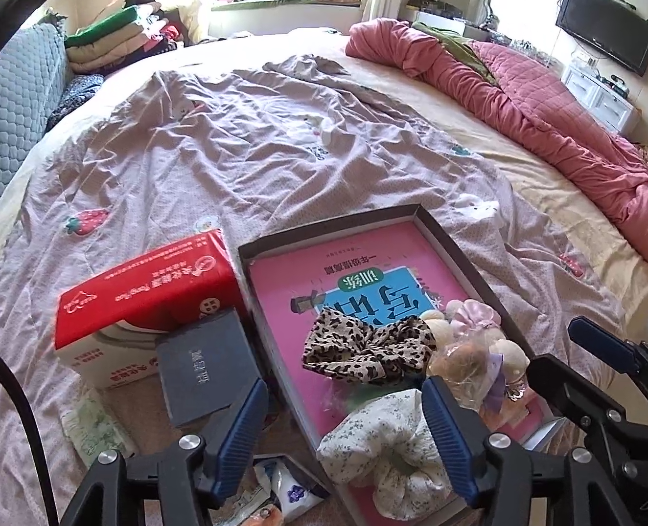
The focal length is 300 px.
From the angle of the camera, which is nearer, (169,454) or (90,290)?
(169,454)

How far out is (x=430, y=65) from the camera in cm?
80.0

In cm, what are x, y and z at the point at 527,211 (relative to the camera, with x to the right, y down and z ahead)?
(33.4, -9.7, 41.2)

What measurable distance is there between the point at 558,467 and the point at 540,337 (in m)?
0.300

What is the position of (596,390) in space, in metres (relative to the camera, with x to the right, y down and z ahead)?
(0.115, 0.050, 0.079)

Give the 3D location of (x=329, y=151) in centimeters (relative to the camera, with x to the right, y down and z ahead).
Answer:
(0.7, -19.1, 48.9)

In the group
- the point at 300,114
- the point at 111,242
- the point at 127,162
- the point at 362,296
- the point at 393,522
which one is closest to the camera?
the point at 393,522

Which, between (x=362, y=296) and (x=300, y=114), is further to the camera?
(x=300, y=114)

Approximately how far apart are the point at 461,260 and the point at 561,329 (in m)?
0.159

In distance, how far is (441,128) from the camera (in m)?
0.617

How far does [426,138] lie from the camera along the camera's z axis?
1.782 feet

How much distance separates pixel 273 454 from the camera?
0.196m

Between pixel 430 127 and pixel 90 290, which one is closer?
pixel 90 290

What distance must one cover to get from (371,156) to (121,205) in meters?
0.403

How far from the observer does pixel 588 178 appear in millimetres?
514

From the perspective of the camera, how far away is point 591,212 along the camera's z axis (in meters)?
0.491

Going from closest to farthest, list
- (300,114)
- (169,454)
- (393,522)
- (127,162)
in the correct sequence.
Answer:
1. (169,454)
2. (393,522)
3. (127,162)
4. (300,114)

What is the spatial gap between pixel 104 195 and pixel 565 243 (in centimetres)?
77.3

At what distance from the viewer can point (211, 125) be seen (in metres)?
0.491

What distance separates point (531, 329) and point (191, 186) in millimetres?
499

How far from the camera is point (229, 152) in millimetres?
467

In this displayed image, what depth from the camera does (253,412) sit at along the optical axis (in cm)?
9.9

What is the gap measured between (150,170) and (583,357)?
700 mm
